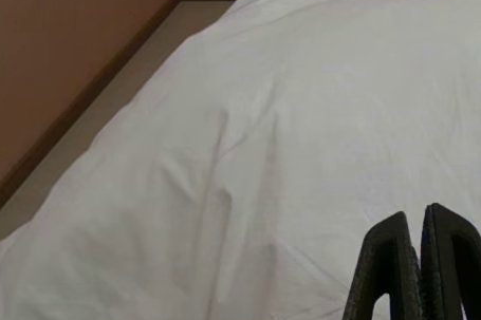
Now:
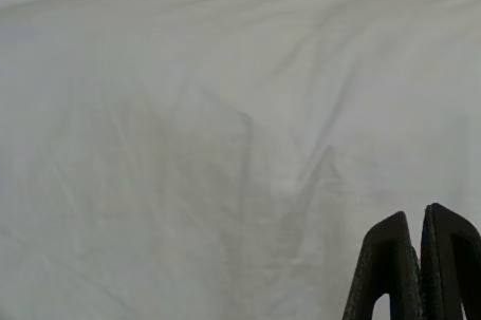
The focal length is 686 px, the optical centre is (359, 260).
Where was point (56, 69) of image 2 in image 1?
[430, 68]
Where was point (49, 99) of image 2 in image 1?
[430, 100]
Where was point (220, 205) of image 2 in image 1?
out of view
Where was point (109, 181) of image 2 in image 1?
out of view
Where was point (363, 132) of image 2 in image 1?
out of view
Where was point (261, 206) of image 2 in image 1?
out of view
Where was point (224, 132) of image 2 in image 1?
out of view
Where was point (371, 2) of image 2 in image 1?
out of view
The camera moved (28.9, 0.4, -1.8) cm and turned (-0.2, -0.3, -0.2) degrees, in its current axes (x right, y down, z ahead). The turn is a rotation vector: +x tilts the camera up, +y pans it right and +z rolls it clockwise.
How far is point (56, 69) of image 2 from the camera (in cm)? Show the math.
In image 1: (430, 68)
Lens distortion: small
Without the rotation = (430, 68) rotated by (0.2, 0.3, 0.2) degrees = (434, 66)
Disparity in x = 434 - 56 = 378 px
Pixels from centre = 434 - 359 = 75 px
Depth = (focal length · move right - pixels from centre · move ahead) / disparity = (686 · 28.9 - 75 · (-1.8)) / 378 = (19825.4 - (-135)) / 378 = 19960.4 / 378 = 52.8 cm
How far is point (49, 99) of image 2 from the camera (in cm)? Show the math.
In image 1: (430, 100)
Lens distortion: small
Without the rotation = (430, 100) rotated by (0.2, 0.3, 0.2) degrees = (434, 98)
Disparity in x = 434 - 49 = 385 px
Pixels from centre = 434 - 359 = 75 px
Depth = (focal length · move right - pixels from centre · move ahead) / disparity = (686 · 28.9 - 75 · (-1.8)) / 385 = (19825.4 - (-135)) / 385 = 19960.4 / 385 = 51.8 cm
